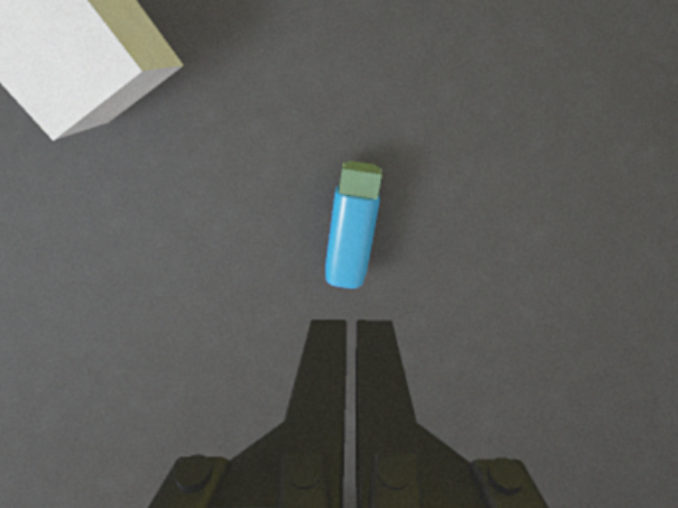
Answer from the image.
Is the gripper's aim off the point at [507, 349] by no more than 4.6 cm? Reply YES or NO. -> NO.
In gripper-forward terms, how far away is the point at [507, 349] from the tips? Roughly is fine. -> About 9 cm.
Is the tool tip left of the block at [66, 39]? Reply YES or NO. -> NO.
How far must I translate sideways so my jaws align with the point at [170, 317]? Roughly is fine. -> 9 cm to the left.
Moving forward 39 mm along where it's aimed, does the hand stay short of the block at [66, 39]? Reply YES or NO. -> YES.
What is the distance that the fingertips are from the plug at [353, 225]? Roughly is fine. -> About 7 cm.
